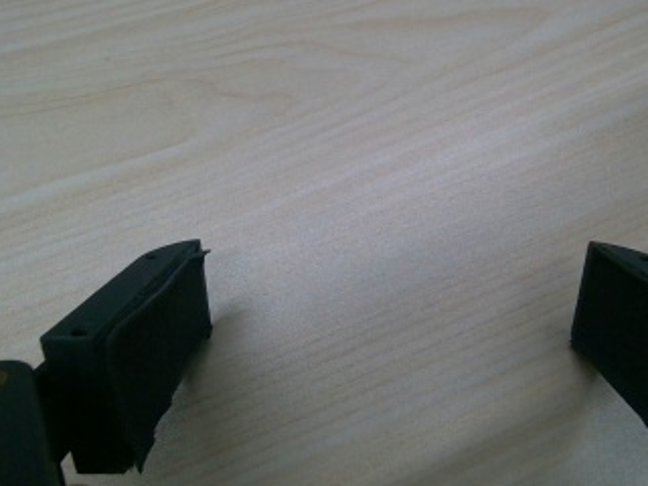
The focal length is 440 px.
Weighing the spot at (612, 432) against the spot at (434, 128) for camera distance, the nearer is the spot at (612, 432).
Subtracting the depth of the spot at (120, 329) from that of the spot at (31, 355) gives 4.0 cm.
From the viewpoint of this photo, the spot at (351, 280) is 10.7 cm away.
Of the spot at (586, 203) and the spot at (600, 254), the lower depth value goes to the spot at (600, 254).
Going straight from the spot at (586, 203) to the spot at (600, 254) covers 4.2 cm.
